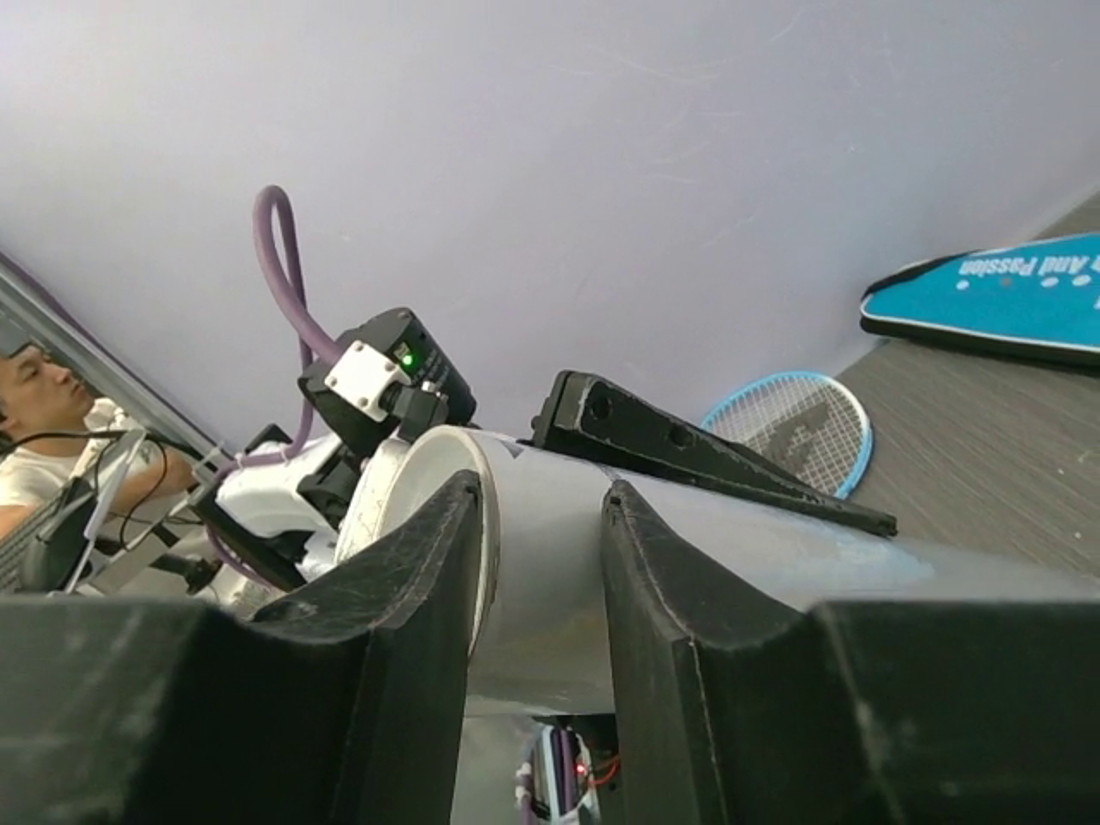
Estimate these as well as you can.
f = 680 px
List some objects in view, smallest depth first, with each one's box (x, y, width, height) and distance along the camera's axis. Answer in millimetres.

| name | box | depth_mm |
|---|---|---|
| blue racket bag | [861, 234, 239, 136] | 556 |
| blue badminton racket | [701, 371, 172, 127] | 644 |

